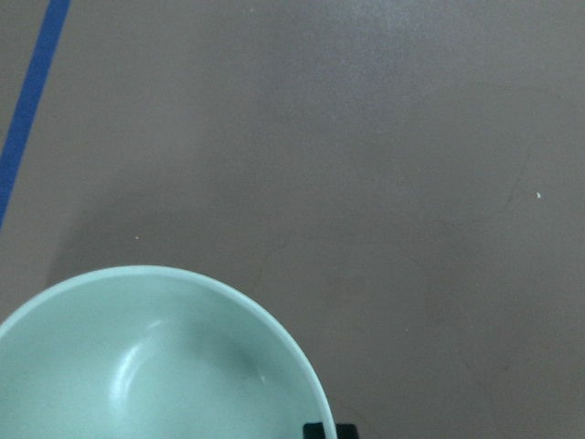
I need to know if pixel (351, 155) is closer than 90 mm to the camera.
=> No
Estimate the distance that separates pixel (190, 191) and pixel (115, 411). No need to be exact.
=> Approx. 103 mm
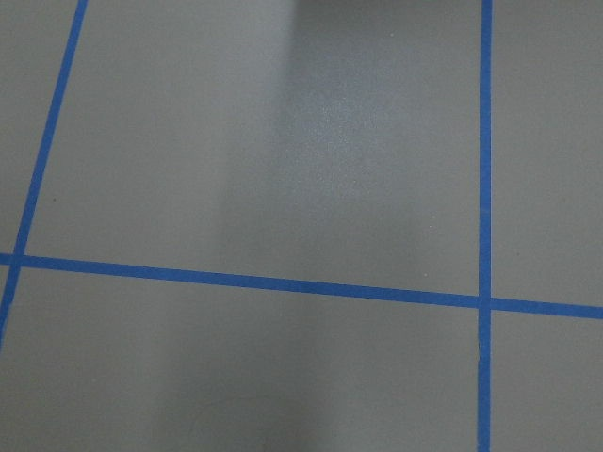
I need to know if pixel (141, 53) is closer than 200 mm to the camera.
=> No
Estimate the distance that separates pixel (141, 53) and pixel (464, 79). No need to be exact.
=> Approx. 308 mm
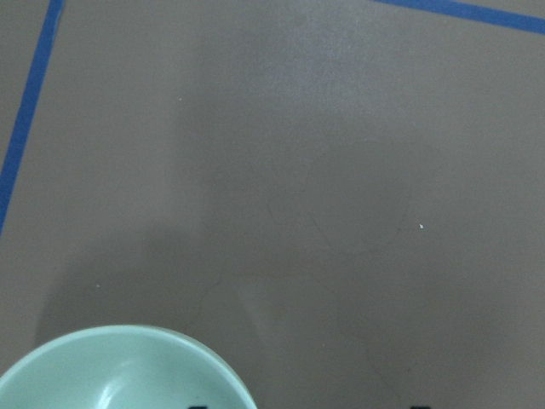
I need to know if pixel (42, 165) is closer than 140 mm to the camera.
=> No
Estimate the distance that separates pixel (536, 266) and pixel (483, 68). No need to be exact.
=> Approx. 121 mm
